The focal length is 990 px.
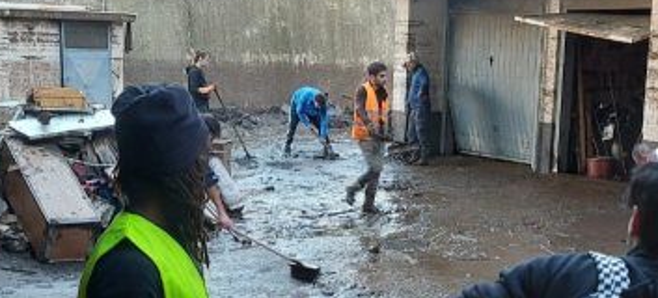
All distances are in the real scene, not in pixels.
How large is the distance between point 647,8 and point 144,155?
1154 cm

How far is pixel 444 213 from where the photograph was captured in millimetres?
10701

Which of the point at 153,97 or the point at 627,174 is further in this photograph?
the point at 627,174

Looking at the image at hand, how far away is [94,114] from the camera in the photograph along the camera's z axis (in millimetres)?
9716

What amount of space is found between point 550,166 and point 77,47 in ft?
27.7

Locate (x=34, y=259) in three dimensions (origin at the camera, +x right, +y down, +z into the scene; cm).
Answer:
(-238, 90, 807)

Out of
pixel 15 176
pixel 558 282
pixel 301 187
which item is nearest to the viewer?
pixel 558 282

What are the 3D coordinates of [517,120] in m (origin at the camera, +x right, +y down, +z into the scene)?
(2.86, -0.43, 15.09)

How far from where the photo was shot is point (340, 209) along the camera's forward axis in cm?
1093

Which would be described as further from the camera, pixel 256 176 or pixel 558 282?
pixel 256 176

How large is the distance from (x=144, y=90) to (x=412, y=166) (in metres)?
12.9

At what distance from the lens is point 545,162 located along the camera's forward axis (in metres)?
14.1

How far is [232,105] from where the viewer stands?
76.4 ft

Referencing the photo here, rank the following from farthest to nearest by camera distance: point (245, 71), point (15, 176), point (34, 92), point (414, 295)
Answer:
point (245, 71)
point (34, 92)
point (15, 176)
point (414, 295)

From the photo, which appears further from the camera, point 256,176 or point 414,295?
point 256,176

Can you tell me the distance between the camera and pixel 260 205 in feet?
36.3

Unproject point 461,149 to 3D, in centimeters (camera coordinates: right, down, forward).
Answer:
(220, 2, 1648)

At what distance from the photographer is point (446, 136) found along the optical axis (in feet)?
54.1

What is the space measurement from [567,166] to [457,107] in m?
2.84

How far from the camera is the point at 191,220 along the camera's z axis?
220 centimetres

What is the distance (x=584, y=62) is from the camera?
46.0 ft

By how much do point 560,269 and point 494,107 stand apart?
45.4ft

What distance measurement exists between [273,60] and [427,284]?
1734 centimetres
